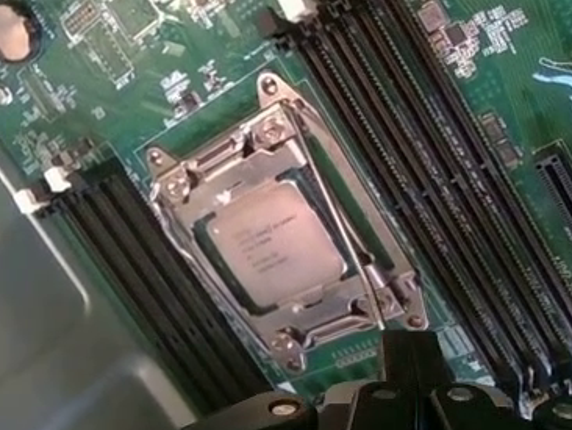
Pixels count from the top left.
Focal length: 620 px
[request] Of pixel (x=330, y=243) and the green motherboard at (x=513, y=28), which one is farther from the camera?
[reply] Probably pixel (x=330, y=243).
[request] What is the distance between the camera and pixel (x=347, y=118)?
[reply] The camera is 0.189 m from pixel (x=347, y=118).
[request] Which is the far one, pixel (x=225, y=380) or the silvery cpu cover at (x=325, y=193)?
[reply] Farther: pixel (x=225, y=380)
